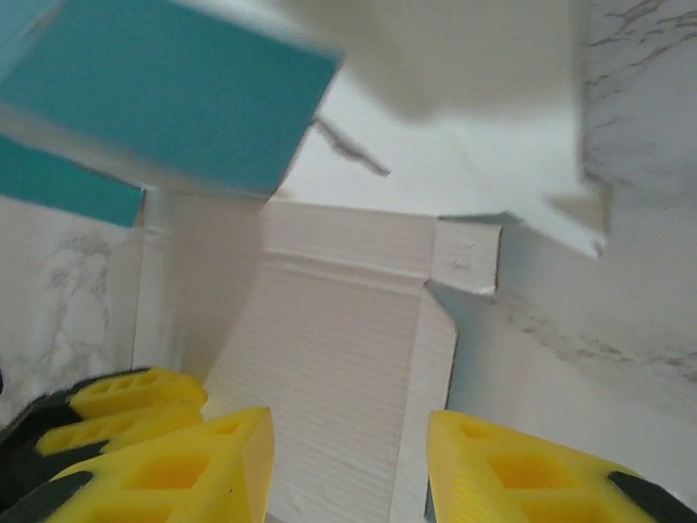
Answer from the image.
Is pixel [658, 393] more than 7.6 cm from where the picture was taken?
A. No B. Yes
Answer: B. Yes
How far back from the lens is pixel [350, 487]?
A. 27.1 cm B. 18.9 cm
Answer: B. 18.9 cm
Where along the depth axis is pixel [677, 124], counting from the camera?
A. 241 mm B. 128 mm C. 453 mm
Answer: B. 128 mm
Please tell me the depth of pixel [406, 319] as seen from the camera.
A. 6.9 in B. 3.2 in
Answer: A. 6.9 in
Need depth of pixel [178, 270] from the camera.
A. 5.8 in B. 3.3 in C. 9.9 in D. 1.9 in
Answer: C. 9.9 in
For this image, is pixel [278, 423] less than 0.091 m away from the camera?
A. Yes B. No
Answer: B. No
